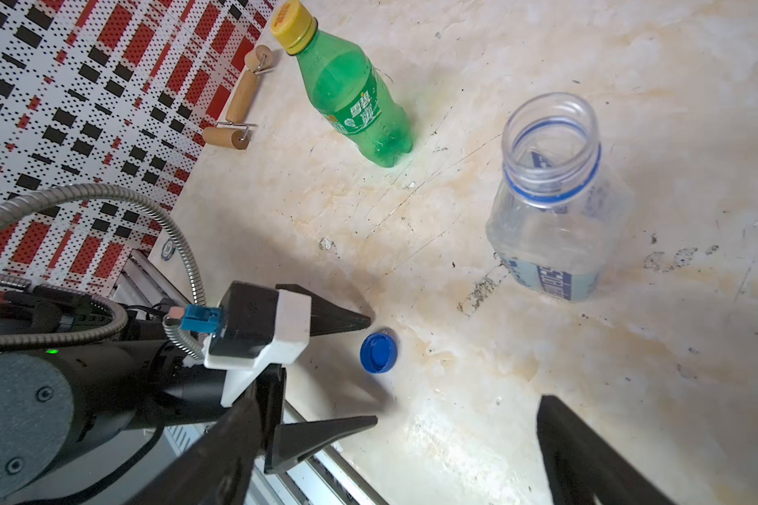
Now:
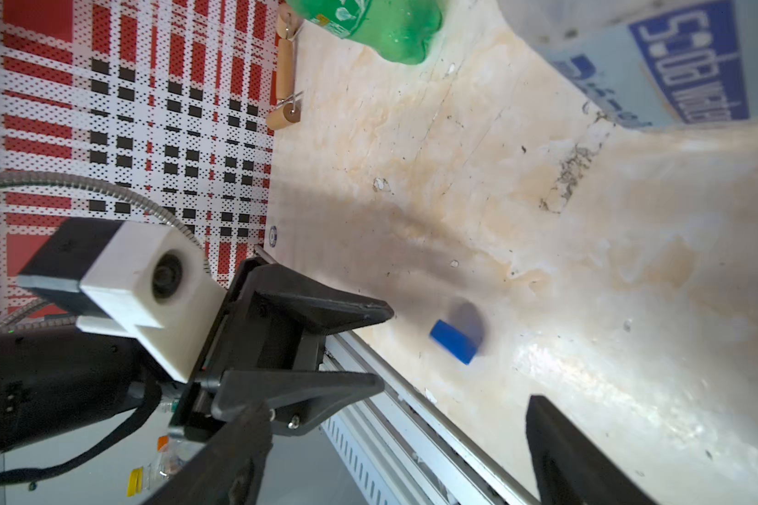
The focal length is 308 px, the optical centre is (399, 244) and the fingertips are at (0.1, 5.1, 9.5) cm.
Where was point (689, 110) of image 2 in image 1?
[548, 290]
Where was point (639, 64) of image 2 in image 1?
[535, 272]
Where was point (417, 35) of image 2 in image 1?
[390, 147]
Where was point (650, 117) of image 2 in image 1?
[530, 284]
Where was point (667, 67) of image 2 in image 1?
[544, 277]
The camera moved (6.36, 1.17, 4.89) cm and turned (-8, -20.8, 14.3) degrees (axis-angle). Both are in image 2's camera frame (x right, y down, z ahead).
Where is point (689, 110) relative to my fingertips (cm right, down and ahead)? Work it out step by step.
In image 1: (548, 290)
Lens distortion: small, but non-square pixels can throw off triangulation
Depth ≈ 10.9 cm
Right of the camera ≈ 10.3 cm
Down from the camera ≈ -4.4 cm
From the fingertips = (right, down, depth) − fingertips = (10.3, -4.4, 10.9) − (0.1, 5.1, 9.5) = (10.2, -9.5, 1.4) cm
Between the fingers? no
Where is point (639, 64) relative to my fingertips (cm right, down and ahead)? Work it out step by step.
In image 1: (535, 272)
Lens distortion: small, but non-square pixels can throw off triangulation
Depth ≈ 8.3 cm
Right of the camera ≈ 6.5 cm
Down from the camera ≈ -4.5 cm
From the fingertips = (right, down, depth) − fingertips = (6.5, -4.5, 8.3) − (0.1, 5.1, 9.5) = (6.4, -9.6, -1.2) cm
Between the fingers? no
